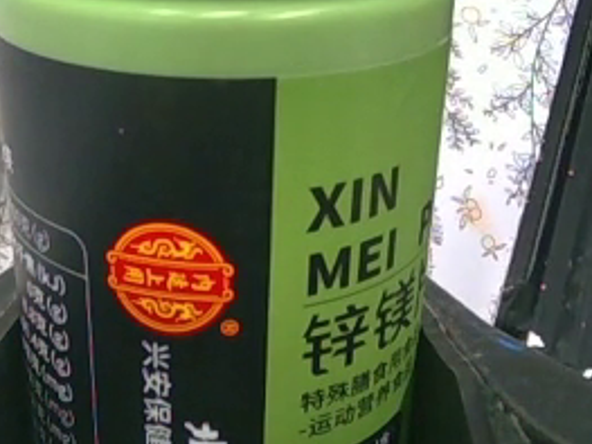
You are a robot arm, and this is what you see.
Say the depth of the bottle at (x=203, y=179).
a: 4.2 centimeters b: 7.7 centimeters

b

distance from camera to the spot at (x=183, y=404)?
a: 6.3 centimeters b: 8.8 centimeters

b

Estimate how far from the lens the spot at (x=241, y=152) is.
a: 4.0 centimeters b: 28.6 centimeters c: 14.8 centimeters d: 7.7 centimeters

d

distance the spot at (x=183, y=404) and the bottle at (x=203, y=179)
Give it in centimeters.

2.5 centimeters

From the camera, how far is the spot at (x=336, y=251)?
a: 3.0 centimeters b: 4.2 centimeters c: 8.4 centimeters d: 6.0 centimeters

c

